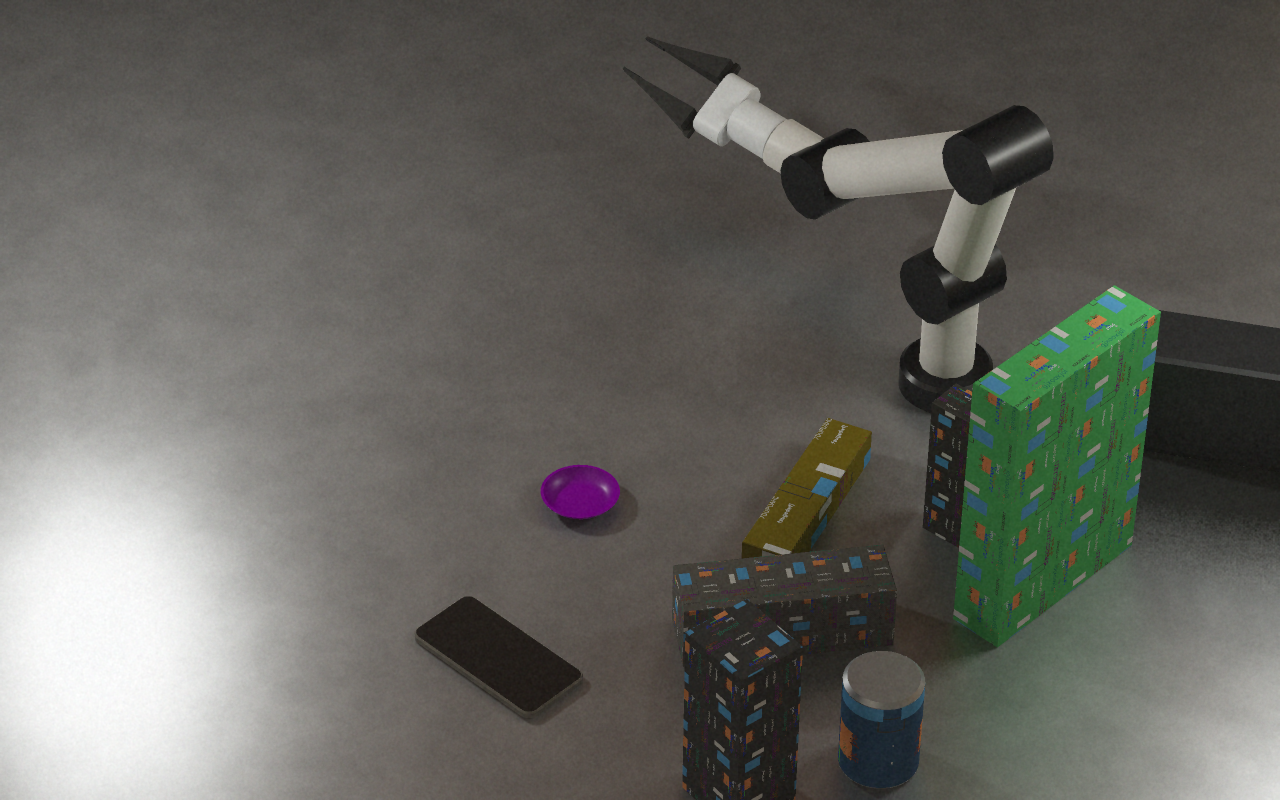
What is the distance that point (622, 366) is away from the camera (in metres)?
3.83

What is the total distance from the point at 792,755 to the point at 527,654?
309 millimetres

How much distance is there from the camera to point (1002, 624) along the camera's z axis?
350.4 cm

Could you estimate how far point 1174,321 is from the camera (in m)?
3.87

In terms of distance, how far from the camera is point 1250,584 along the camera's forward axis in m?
3.59

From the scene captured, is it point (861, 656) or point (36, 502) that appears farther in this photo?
point (36, 502)

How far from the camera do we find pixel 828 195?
3871 mm

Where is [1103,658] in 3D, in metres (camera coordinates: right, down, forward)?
(0.437, 0.244, 3.511)

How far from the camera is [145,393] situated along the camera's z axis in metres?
3.79

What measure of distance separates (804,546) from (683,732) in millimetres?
331

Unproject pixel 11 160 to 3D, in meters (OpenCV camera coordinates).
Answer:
(-0.691, -0.263, 4.093)

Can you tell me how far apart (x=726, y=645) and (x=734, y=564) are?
269mm

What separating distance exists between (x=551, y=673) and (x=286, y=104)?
0.96 m

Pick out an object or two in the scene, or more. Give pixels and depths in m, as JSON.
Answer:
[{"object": "phone", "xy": [498, 656], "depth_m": 3.496}]

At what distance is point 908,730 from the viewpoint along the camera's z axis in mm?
3337

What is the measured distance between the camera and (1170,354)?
3.83 metres

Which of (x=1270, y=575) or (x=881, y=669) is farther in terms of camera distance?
(x=1270, y=575)
